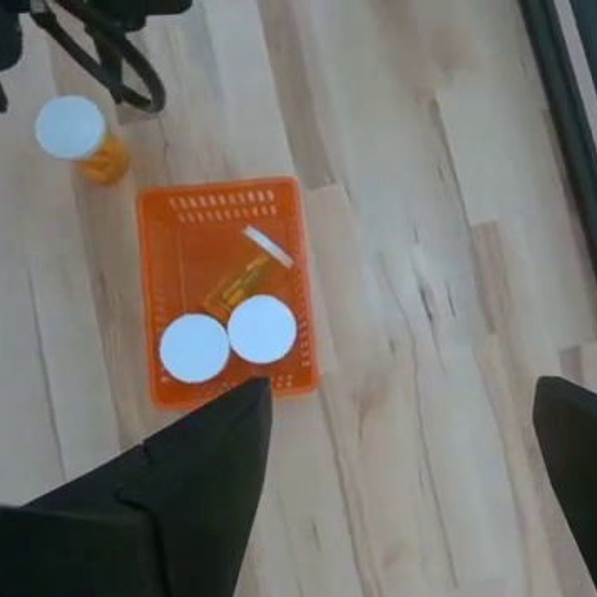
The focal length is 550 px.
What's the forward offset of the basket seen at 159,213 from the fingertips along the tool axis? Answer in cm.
29.7 cm.
